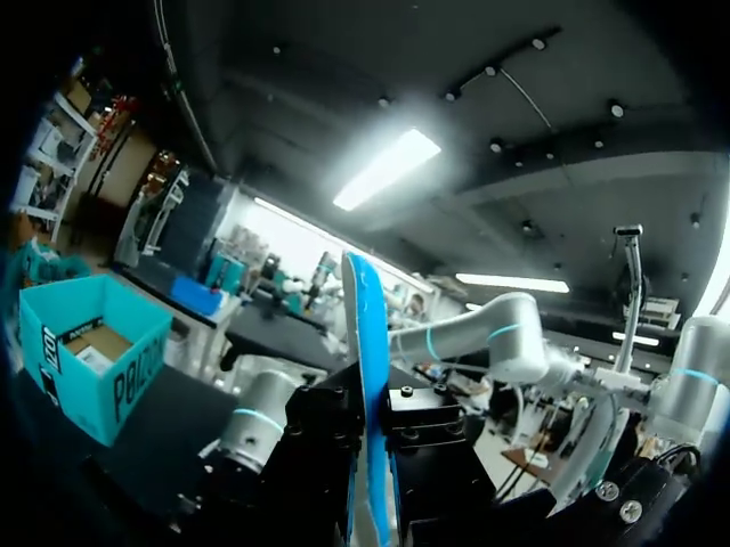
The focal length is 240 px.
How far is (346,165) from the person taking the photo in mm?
3284

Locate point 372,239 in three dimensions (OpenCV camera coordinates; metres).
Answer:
(0.009, -0.884, 5.178)

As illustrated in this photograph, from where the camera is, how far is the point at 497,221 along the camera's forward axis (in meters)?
3.117

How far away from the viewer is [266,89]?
81.92 inches

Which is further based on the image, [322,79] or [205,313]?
[322,79]

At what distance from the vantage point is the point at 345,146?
288.2 centimetres

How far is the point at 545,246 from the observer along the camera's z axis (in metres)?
3.042

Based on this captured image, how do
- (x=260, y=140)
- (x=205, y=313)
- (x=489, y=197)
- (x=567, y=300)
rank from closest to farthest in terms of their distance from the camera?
(x=205, y=313)
(x=489, y=197)
(x=260, y=140)
(x=567, y=300)

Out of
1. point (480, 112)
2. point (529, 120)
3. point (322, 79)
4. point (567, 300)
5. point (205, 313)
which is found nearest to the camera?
point (205, 313)

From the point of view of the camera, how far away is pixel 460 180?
106.14 inches

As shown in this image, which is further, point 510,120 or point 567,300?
point 567,300

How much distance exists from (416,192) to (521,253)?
6.533 feet

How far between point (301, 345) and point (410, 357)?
1208 millimetres

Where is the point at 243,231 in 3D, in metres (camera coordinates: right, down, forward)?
(-2.665, -1.014, 4.436)

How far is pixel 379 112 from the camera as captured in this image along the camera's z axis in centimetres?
215.5

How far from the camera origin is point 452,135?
2102 millimetres

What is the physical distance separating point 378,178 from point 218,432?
2590mm

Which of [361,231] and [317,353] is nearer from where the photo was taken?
[317,353]

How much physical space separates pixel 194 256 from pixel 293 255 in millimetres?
3461

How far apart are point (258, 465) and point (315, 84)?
9.883ft

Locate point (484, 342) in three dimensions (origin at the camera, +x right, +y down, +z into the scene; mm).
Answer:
(238, 131, 463)

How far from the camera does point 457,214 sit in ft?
11.191

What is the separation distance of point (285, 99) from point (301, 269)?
3310 millimetres
